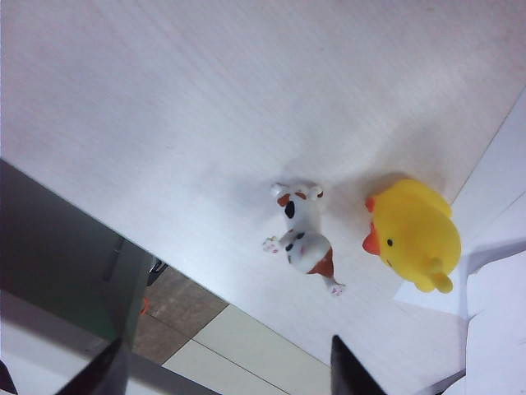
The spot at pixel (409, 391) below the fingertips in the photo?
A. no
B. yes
B.
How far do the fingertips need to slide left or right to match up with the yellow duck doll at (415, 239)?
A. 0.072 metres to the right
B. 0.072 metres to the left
A.
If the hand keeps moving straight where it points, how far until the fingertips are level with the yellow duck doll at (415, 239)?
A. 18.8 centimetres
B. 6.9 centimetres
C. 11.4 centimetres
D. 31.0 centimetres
B.
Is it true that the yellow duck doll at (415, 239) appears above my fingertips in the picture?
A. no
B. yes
B.
